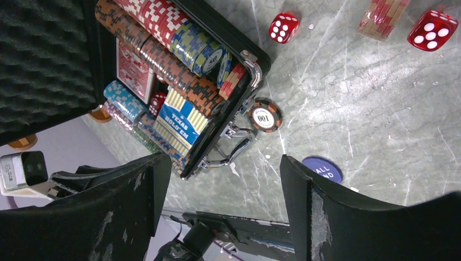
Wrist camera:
* **the chip at [265, 113] lateral offset from jaws:** right by 3.9 centimeters
* **side shift to align with the red die at [436, 26]:** right by 12.0 centimeters
* **the red die at [436, 26] distance from viewpoint:** 13.2 centimeters
* **remaining stroke from the gripper tips to the chip at [265, 113]:** 9.9 centimeters
